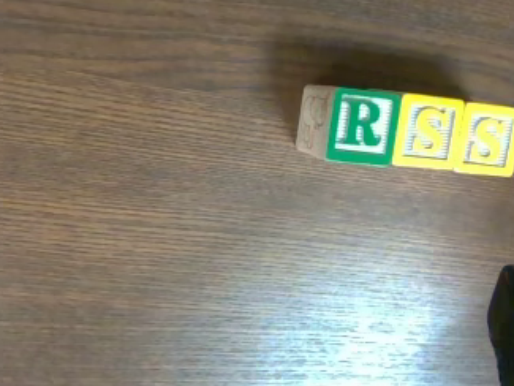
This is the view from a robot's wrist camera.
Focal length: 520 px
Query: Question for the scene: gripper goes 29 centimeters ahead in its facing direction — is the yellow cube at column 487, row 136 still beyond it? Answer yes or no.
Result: no
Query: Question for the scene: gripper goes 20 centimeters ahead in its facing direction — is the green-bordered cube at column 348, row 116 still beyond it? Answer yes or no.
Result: no
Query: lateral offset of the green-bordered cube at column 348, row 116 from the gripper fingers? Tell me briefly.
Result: Around 5.7 centimeters to the right.
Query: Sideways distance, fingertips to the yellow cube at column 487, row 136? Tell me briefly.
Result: About 12.2 centimeters to the right.
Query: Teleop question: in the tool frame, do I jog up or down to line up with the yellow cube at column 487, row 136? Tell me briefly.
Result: It's down.
